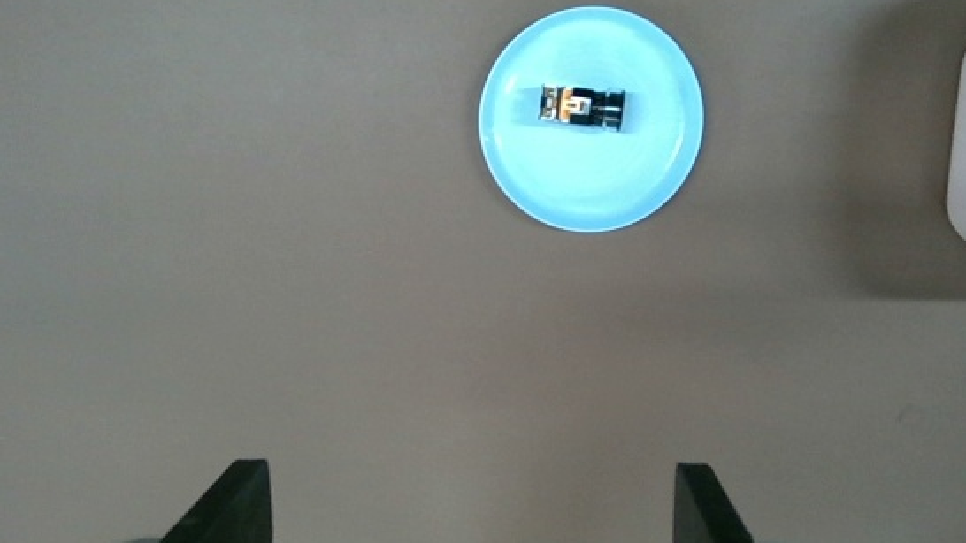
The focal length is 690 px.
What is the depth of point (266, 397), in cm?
64.6
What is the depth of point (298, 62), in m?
0.588
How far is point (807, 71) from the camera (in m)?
0.575
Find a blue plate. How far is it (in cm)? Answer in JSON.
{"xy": [577, 177], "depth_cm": 59.3}
